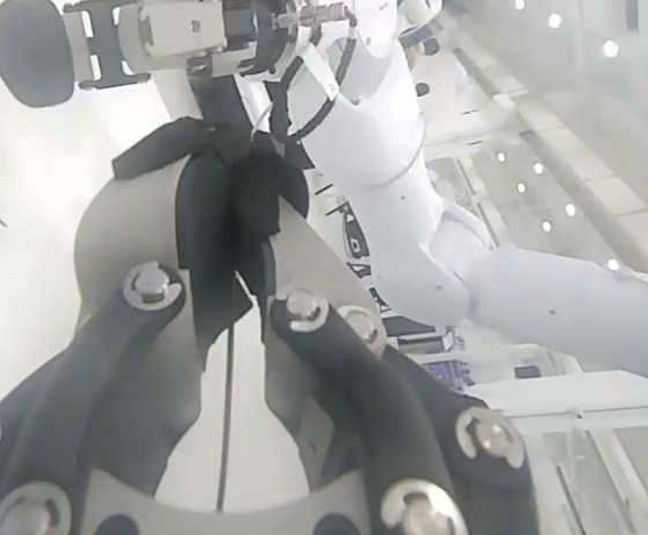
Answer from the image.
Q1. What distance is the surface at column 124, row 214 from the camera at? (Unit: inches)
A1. 4.3 inches from the camera.

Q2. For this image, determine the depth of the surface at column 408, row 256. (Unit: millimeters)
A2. Around 489 millimeters.

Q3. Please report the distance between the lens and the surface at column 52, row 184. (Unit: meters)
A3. The camera is 0.415 meters from the surface at column 52, row 184.

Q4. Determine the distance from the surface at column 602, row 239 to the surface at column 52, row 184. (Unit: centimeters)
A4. My estimate is 648.2 centimeters.

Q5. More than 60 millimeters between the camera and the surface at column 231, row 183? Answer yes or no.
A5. Yes.

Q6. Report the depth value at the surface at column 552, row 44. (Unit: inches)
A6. Maybe 253.1 inches.

